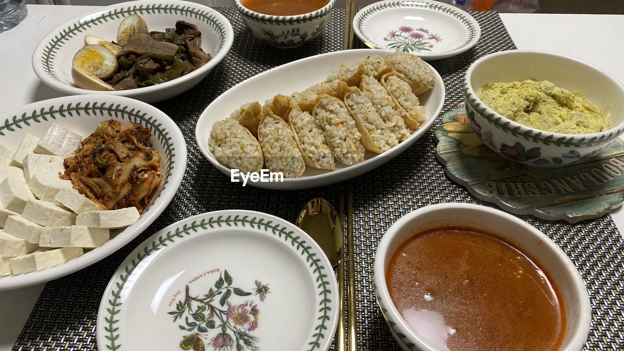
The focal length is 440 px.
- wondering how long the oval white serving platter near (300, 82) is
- 25.0 centimeters.
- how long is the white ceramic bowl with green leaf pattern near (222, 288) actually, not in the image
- 16.8 centimeters.
